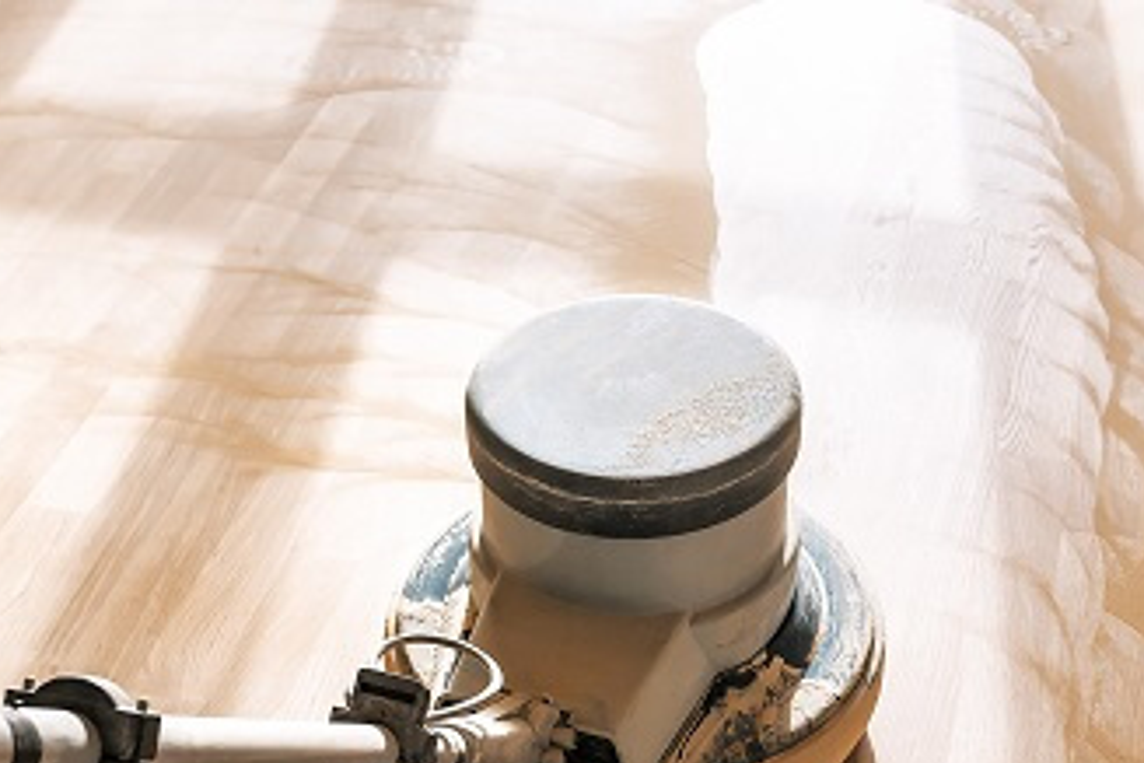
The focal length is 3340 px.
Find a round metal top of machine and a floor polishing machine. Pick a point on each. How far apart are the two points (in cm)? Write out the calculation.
Round metal top of machine: pixel (634, 418), depth ≈ 233.2 cm
Floor polishing machine: pixel (474, 698), depth ≈ 233.7 cm
Gap in the image plane ≈ 22.6 cm
Depth gap = 233.7 - 233.2 = 0.5 cm
Distance = sqrt(gap in the image plane^2 + depth gap^2) = sqrt(22.6^2 + 0.5^2) = 22.6 cm
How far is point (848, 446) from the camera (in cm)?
301.0
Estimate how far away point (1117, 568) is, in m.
2.852
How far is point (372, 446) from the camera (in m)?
3.045
